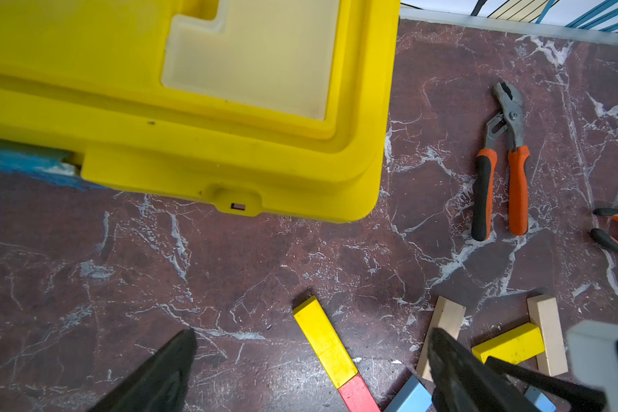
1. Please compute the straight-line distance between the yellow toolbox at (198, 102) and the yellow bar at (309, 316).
roughly 0.228 metres
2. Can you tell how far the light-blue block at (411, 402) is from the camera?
roughly 0.272 metres
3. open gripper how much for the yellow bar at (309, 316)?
roughly 0.029 metres
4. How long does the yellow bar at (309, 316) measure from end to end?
roughly 0.095 metres
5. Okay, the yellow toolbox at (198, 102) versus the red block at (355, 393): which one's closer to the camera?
the yellow toolbox
